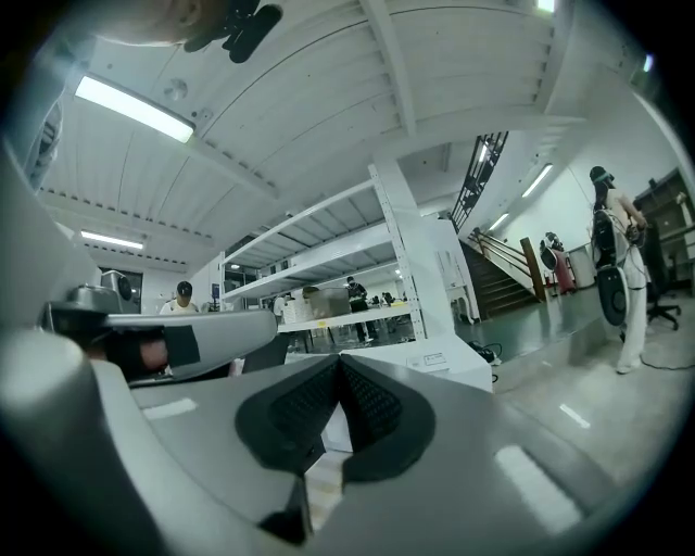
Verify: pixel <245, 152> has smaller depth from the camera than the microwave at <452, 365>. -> no
